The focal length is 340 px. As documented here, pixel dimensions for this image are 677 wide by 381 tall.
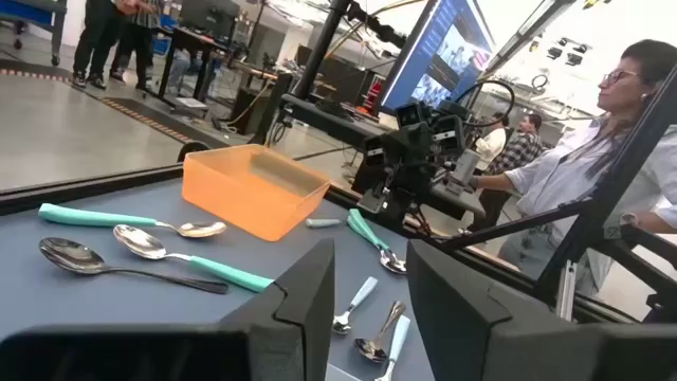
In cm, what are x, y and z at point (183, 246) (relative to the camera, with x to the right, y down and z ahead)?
(-19.2, 6.4, 41.6)

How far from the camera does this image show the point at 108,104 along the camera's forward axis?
11.624ft

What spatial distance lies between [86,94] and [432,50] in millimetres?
3948

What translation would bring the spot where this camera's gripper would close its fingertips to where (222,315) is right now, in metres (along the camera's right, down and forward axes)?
(-0.127, 0.101, 0.227)

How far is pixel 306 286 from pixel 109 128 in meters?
3.573

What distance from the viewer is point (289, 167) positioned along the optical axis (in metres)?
0.740

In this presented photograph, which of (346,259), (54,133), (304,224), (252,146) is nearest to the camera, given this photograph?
(346,259)

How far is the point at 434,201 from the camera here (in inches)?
45.23

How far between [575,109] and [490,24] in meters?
3.074

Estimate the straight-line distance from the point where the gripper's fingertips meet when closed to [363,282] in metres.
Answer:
0.407

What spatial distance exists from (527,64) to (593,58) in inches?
24.17

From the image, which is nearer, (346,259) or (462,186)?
(346,259)

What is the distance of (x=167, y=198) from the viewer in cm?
50.6

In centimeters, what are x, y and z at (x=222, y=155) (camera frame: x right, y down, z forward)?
(-22.4, -7.3, 64.6)

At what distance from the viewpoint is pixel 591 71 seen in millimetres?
3504

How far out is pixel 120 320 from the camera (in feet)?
0.941

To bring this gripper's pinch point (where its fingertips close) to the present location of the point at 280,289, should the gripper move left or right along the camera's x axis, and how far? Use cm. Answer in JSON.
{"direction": "left", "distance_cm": 2.3}

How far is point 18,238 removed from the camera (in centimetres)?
32.5

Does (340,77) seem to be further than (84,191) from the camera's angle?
Yes

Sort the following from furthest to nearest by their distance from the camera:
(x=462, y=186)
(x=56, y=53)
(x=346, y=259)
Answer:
(x=56, y=53), (x=462, y=186), (x=346, y=259)

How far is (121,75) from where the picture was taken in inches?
159.32

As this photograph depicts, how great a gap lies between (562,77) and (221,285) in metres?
4.268

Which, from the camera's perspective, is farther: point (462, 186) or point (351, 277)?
point (462, 186)

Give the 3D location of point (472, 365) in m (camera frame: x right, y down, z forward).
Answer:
(0.025, 0.033, 0.065)

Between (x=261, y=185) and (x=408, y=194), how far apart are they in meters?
0.319

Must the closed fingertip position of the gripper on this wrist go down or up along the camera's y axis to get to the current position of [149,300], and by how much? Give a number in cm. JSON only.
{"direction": "down", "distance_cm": 8.1}

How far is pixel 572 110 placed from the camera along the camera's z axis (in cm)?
362.0
